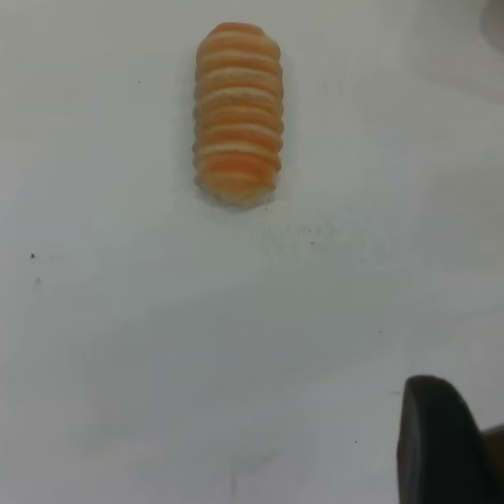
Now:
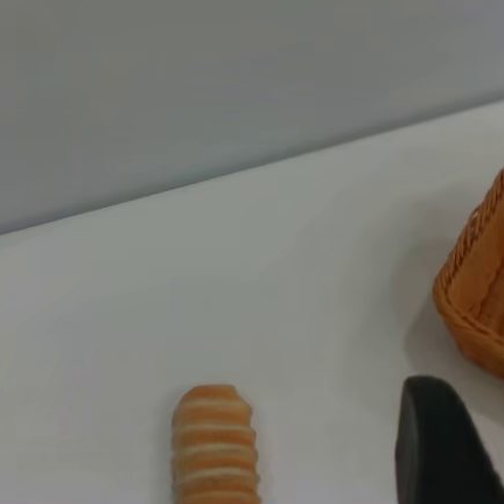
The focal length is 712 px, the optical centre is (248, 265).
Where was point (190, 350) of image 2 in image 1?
[220, 8]
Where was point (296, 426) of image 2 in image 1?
[327, 73]
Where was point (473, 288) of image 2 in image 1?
out of view
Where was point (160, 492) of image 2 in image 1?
[184, 130]
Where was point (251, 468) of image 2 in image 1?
[275, 96]
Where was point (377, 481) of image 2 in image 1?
[408, 119]
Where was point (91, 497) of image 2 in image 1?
[116, 133]
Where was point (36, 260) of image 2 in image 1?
out of view
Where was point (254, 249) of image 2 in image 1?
out of view
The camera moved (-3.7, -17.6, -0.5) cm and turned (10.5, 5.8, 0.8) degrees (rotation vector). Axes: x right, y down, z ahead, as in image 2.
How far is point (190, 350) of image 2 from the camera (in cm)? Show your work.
In image 1: (220, 8)
Lens distortion: small
With the camera's turn undone = (220, 8) rotated by (-10.5, -5.8, -0.8) degrees = (148, 147)
Parallax in y = 147 - 350 = -203 px
Pixels from centre = 147 - 265 = -118 px
Depth = (focal length * move down - pixels from centre * move ahead) / parallax = (712 * (-17.6) - (-118) * (-0.5)) / (-203) = (-12531.2 - 59) / (-203) = -12590.2 / (-203) = 62.0 cm
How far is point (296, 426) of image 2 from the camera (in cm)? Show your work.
In image 1: (327, 73)
Lens distortion: small
With the camera's turn undone = (327, 73) rotated by (-10.5, -5.8, -0.8) degrees = (251, 208)
Parallax in y = 208 - 426 = -218 px
Pixels from centre = 208 - 265 = -57 px
Depth = (focal length * move down - pixels from centre * move ahead) / parallax = (712 * (-17.6) - (-57) * (-0.5)) / (-218) = (-12531.2 - 28.5) / (-218) = -12559.7 / (-218) = 57.6 cm
